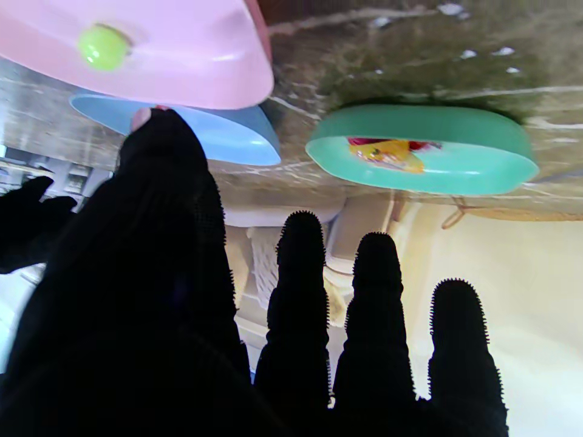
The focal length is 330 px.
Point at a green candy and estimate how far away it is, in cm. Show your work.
Position in the image: (102, 43)
Opposite edges: (93, 66), (112, 28)
Size in the image = √((112 − 93)² + (66 − 28)²) = 42 px
Physical size ≈ 1.9 cm
Depth = focal length × physical size ÷ size in the image = 330 × 1.9 ÷ 42 = 14.9 cm
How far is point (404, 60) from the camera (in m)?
0.138
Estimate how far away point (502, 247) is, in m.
0.377
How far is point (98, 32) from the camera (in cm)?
14.6
